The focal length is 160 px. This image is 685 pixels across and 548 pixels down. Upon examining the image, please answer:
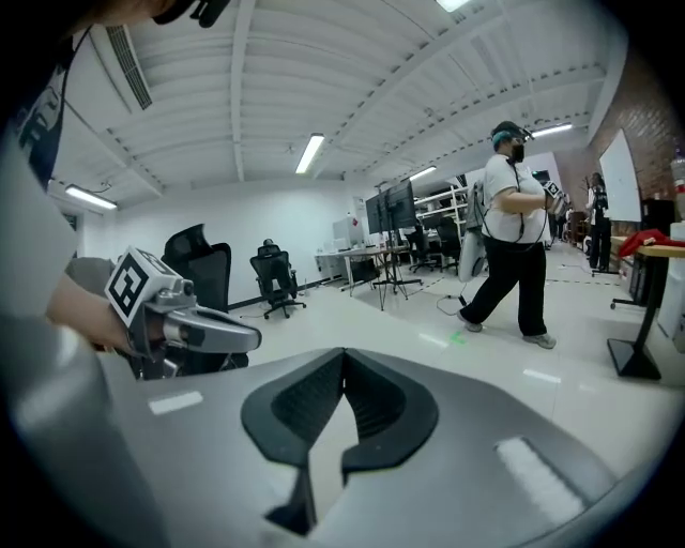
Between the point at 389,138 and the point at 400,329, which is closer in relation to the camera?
the point at 400,329

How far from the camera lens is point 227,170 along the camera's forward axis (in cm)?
248.8

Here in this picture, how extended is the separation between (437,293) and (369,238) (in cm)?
256.5

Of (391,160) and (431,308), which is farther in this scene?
(391,160)

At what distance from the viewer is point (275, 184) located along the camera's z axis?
323.2 cm

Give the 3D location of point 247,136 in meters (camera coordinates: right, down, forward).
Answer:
(-1.540, -2.070, 1.838)

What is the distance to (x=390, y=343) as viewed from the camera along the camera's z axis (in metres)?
1.26

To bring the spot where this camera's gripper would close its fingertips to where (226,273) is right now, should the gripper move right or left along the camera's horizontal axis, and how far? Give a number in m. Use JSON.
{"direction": "left", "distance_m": 0.578}

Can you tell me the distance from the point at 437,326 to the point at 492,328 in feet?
1.61

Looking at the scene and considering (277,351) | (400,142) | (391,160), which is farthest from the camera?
(391,160)

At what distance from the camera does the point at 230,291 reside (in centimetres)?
292.0

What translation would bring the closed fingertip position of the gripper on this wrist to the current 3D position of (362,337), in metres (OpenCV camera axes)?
(0.147, 0.575, 1.319)

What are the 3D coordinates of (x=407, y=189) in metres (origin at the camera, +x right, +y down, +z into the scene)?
(0.855, -1.140, 2.089)

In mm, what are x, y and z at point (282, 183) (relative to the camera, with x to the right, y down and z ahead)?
(-1494, -1982, 3301)

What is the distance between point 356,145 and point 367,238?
2.23 metres

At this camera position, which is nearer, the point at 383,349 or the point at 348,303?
the point at 383,349

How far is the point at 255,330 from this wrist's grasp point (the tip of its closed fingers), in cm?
10.8

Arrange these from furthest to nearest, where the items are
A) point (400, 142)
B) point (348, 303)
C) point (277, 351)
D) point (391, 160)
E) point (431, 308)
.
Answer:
point (391, 160)
point (400, 142)
point (348, 303)
point (431, 308)
point (277, 351)

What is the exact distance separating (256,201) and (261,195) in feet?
0.62

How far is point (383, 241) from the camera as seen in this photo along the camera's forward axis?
190.8 centimetres

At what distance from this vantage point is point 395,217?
240.5cm

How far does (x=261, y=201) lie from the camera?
311.4 centimetres

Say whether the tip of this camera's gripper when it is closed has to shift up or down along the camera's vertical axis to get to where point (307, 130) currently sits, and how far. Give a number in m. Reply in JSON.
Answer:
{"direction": "up", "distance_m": 2.322}

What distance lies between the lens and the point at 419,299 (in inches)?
79.08

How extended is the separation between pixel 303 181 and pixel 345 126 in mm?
1762

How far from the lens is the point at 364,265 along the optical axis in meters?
3.40

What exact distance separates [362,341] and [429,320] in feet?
2.31
